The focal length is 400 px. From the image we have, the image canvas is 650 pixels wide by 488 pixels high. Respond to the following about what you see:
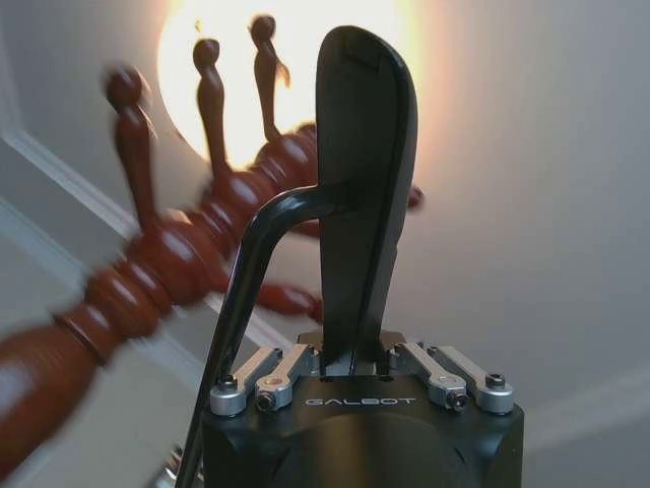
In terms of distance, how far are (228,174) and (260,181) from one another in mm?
31

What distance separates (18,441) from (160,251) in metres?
0.147

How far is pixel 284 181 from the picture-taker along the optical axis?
1.343 ft

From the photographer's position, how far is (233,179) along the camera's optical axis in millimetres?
371

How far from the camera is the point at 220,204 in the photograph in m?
0.361

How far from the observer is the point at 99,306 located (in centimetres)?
29.1

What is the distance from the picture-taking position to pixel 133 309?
0.295 metres

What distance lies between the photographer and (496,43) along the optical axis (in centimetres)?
93.7

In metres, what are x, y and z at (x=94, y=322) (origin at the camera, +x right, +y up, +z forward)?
(-0.165, -0.052, 0.283)

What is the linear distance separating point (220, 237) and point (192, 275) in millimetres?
44

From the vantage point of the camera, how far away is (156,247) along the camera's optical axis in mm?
316

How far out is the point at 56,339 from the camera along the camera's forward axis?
0.871 feet

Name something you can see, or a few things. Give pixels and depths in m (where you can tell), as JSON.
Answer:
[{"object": "dark red post", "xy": [174, 264], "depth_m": 0.316}, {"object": "clothes hanger", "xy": [255, 255]}]

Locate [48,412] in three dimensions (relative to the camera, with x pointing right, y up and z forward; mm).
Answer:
(-174, -102, 248)
